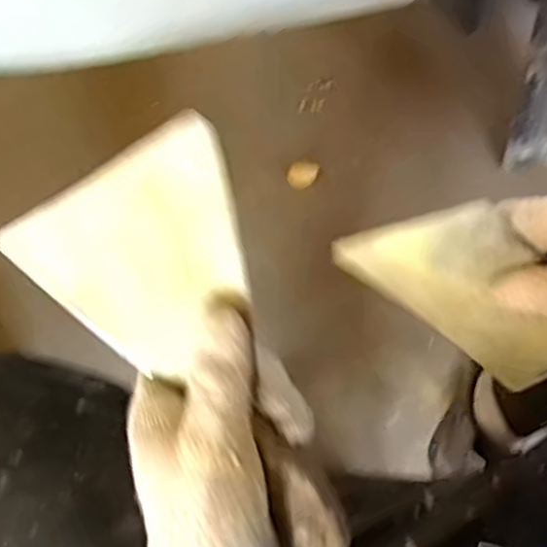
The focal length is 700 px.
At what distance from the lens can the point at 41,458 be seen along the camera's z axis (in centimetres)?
40.1

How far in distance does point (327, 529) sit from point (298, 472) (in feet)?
0.108

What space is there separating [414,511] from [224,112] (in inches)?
26.79

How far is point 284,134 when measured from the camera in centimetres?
99.0

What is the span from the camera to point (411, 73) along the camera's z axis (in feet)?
2.994

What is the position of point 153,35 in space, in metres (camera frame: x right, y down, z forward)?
(-0.107, -0.212, 0.633)

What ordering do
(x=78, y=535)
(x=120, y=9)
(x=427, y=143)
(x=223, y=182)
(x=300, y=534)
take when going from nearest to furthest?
(x=223, y=182) → (x=300, y=534) → (x=78, y=535) → (x=120, y=9) → (x=427, y=143)

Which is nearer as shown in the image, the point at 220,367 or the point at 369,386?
the point at 220,367

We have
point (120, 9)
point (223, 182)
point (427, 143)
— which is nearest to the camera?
point (223, 182)

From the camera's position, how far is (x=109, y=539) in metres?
0.398

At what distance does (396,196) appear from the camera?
987 mm

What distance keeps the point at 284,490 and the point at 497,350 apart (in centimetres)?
14.4

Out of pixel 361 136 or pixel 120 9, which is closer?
pixel 120 9

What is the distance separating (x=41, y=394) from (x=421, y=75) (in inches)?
26.52

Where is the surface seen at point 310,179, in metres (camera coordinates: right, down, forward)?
(0.047, -0.119, 0.887)

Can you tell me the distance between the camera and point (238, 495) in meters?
0.287

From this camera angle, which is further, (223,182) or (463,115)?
(463,115)

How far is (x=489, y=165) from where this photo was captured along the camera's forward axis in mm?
920

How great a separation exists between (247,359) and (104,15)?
1.391 ft

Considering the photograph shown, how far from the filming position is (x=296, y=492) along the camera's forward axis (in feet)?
1.049

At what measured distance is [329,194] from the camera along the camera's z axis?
1.012 m

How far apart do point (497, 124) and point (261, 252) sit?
14.52 inches

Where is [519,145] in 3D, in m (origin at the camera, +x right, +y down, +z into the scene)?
(0.303, -0.158, 0.857)
